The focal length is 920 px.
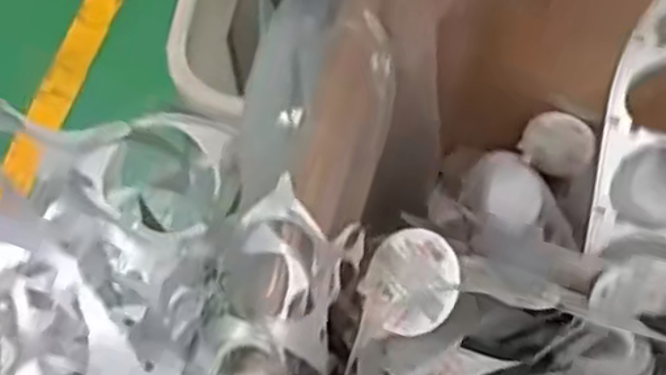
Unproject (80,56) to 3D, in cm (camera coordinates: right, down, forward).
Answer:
(-41.3, -21.3, 152.0)

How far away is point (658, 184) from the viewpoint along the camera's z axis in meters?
0.650

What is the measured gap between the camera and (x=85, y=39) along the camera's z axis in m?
1.546

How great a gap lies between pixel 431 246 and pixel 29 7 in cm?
149.4

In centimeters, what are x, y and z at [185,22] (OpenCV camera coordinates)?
(-14.0, -15.5, 87.9)

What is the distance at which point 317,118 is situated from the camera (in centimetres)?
46.8

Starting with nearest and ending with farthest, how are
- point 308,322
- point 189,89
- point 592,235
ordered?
1. point 308,322
2. point 592,235
3. point 189,89

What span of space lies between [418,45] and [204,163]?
21.4 cm

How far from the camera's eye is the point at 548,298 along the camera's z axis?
479mm

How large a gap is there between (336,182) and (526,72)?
27.8cm

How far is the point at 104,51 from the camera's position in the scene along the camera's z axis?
4.922 feet

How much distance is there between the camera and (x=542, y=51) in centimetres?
67.6

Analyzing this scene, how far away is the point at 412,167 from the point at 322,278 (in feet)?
1.019

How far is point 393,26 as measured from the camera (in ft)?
1.888

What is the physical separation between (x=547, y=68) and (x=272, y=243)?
34.7cm

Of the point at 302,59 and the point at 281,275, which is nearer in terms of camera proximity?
the point at 281,275

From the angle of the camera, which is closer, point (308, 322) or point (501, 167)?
point (308, 322)

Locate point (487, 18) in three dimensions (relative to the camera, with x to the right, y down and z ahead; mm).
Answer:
(107, -116, 641)

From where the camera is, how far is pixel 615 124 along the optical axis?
0.523 metres

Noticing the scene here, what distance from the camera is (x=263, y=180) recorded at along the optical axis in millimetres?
458

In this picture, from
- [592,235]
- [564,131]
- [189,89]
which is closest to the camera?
[592,235]

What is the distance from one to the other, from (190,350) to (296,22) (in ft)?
0.607

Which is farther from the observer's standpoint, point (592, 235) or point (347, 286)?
point (592, 235)
